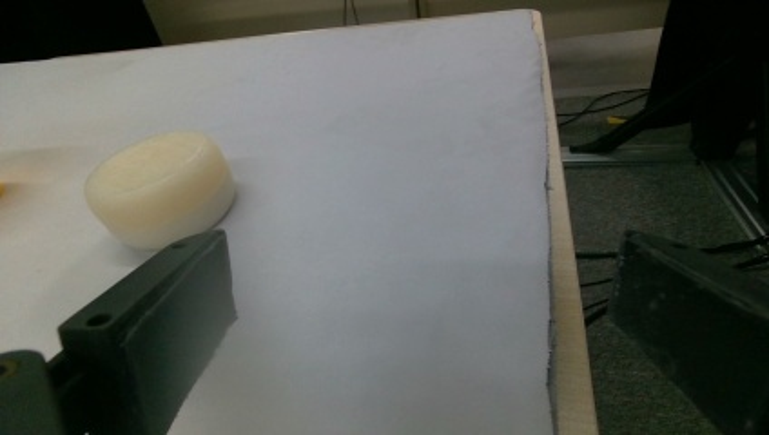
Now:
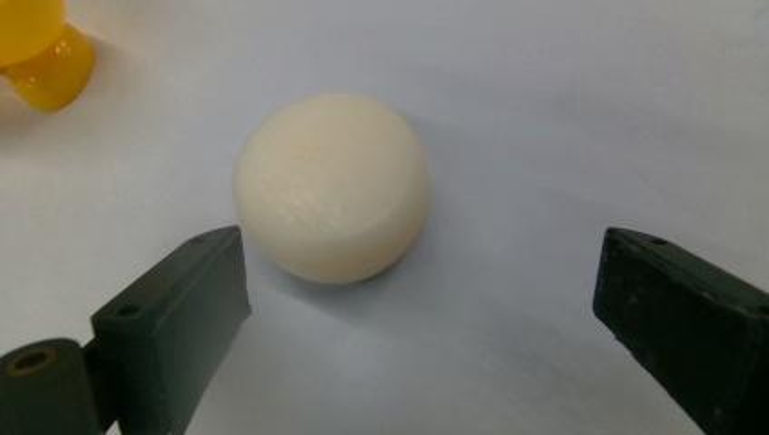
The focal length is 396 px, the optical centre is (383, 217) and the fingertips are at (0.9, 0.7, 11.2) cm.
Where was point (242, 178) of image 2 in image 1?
[91, 181]
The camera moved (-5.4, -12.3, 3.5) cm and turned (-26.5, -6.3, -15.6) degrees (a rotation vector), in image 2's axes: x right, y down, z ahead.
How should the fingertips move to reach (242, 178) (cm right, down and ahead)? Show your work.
Same point in image 1: (91, 181)
Lens distortion: small
With the camera's turn undone = (91, 181) rotated by (26.5, 6.3, 15.6) degrees = (149, -103)
Disparity in y = -103 - 178 = -281 px
Pixels from centre = -103 - 217 = -320 px
Depth = (focal length * move down - pixels from centre * move ahead) / disparity = (396 * (-12.3) - (-320) * 3.5) / (-281) = (-4870.8 - (-1120)) / (-281) = -3750.8 / (-281) = 13.3 cm
Right of the camera = (x - centre x) * depth / focal length = (242 - 383) * 13.3 / 396 = -4.7 cm
Down from the camera = (y - centre y) * depth / focal length = (178 - 217) * 13.3 / 396 = -1.3 cm
Offset = (right, down, depth) - fingertips = (-4.7, -1.3, 13.3) - (0.9, 0.7, 11.2) = (-5.6, -2.0, 2.1) cm
Would the fingertips close on that exact spot? no
